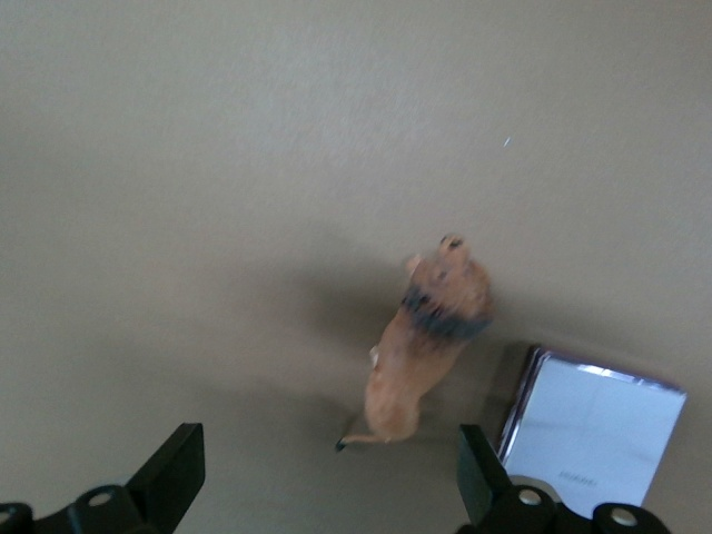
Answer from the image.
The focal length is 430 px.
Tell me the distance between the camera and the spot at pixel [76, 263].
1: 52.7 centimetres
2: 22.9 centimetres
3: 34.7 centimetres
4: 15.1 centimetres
2

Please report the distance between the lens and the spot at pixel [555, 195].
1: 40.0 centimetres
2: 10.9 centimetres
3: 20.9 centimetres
3

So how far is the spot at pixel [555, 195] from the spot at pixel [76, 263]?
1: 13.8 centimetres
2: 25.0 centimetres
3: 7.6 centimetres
2

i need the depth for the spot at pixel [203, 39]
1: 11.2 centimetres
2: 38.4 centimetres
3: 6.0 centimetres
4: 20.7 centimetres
4

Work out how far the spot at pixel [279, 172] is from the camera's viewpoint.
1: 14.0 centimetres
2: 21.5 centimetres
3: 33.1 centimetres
2

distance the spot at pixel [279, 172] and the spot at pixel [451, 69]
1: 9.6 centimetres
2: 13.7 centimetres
1

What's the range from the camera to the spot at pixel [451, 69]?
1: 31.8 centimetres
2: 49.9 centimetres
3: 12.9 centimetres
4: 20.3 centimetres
4

